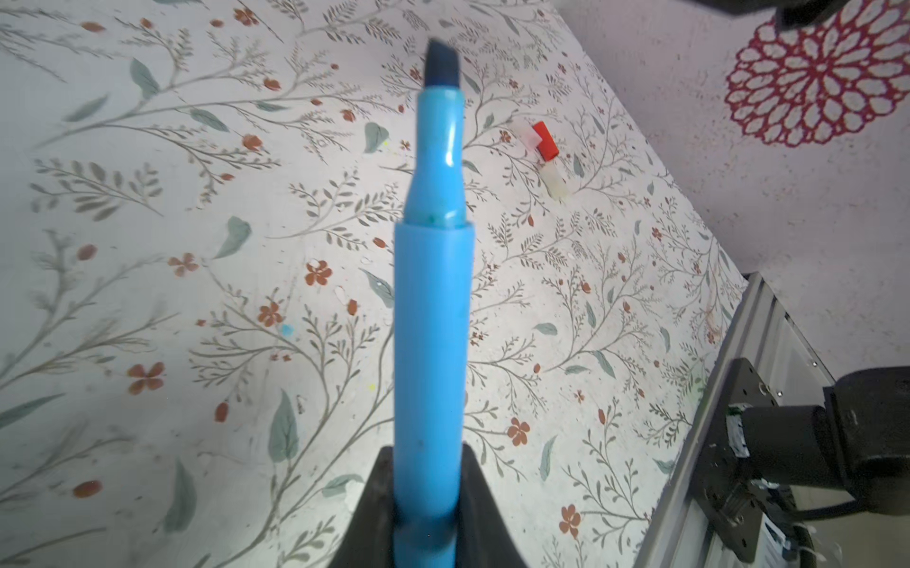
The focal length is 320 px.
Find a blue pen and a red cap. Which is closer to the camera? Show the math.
Blue pen: at (430, 320), depth: about 5.8 cm
Red cap: at (545, 140), depth: about 34.2 cm
Comparison: 5.8 < 34.2
Answer: blue pen
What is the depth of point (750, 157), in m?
0.456
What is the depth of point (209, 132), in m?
0.201
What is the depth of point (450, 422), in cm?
6.5
